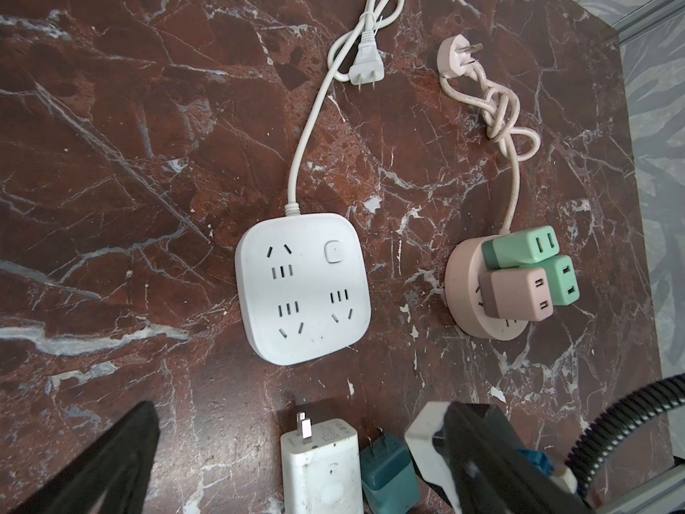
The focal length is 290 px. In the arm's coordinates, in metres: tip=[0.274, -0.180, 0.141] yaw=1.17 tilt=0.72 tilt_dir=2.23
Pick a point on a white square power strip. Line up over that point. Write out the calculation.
White square power strip: at (299, 258)
Spot straight below the gripper: (231, 355)
Error right in the picture ≈ 0.041 m
Error up in the picture ≈ 0.066 m
Picture right, in the arm's axes = (cos(yaw), sin(yaw)) = (cos(1.17), sin(1.17)) = (0.390, 0.921)
Picture up, in the arm's axes = (-sin(yaw), cos(yaw)) = (-0.921, 0.390)
Move = error right × picture right + error up × picture up = 0.041 × (0.390, 0.921) + 0.066 × (-0.921, 0.390) = (-0.045, 0.064) m
Target = tip + move = (0.274, -0.180) + (-0.045, 0.064) = (0.229, -0.116) m
Length of the move = √((-0.045)² + 0.064²) = 0.078 m
Lined up before the move (within 0.02 m)? 0.078 ≥ 0.02, so no
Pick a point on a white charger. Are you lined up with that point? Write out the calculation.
White charger: at (319, 450)
Spot straight below the gripper: (231, 355)
Error right in the picture ≈ 0.057 m
Error up in the picture ≈ -0.058 m
Picture right, in the arm's axes = (cos(yaw), sin(yaw)) = (cos(1.17), sin(1.17)) = (0.390, 0.921)
Picture up, in the arm's axes = (-sin(yaw), cos(yaw)) = (-0.921, 0.390)
Move = error right × picture right + error up × picture up = 0.057 × (0.390, 0.921) + (-0.058) × (-0.921, 0.390) = (0.076, 0.030) m
Target = tip + move = (0.274, -0.180) + (0.076, 0.030) = (0.350, -0.150) m
Length of the move = √(0.076² + 0.030²) = 0.082 m
Lined up (within 0.02 m)? 0.082 ≥ 0.02, so no
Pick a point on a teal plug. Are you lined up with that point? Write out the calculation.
Teal plug: at (525, 247)
Spot straight below the gripper: (231, 355)
Error right in the picture ≈ 0.235 m
Error up in the picture ≈ 0.080 m
Picture right, in the arm's axes = (cos(yaw), sin(yaw)) = (cos(1.17), sin(1.17)) = (0.390, 0.921)
Picture up, in the arm's axes = (-sin(yaw), cos(yaw)) = (-0.921, 0.390)
Move = error right × picture right + error up × picture up = 0.235 × (0.390, 0.921) + 0.080 × (-0.921, 0.390) = (0.018, 0.248) m
Target = tip + move = (0.274, -0.180) + (0.018, 0.248) = (0.292, 0.068) m
Length of the move = √(0.018² + 0.248²) = 0.249 m
Lined up (within 0.02 m)? 0.249 ≥ 0.02, so no
